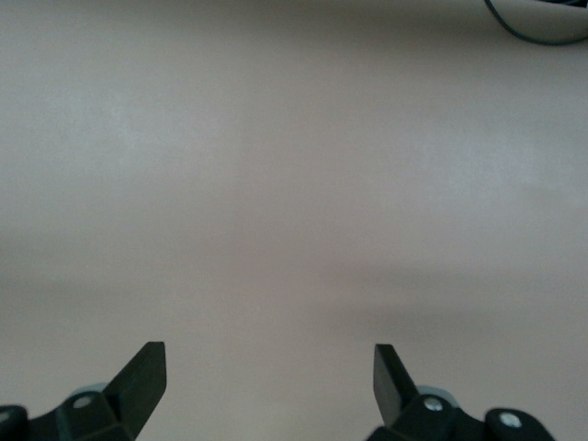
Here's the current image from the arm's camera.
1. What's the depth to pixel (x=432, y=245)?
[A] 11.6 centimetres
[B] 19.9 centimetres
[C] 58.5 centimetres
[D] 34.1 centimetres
C
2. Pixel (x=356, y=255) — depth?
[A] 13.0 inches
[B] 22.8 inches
B
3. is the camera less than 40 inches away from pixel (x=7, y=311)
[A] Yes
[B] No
A
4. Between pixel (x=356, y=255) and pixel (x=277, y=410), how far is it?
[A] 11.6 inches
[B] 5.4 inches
A
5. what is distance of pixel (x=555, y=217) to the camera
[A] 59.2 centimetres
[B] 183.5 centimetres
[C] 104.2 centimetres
A
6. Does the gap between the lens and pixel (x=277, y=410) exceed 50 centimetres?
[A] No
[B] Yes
B
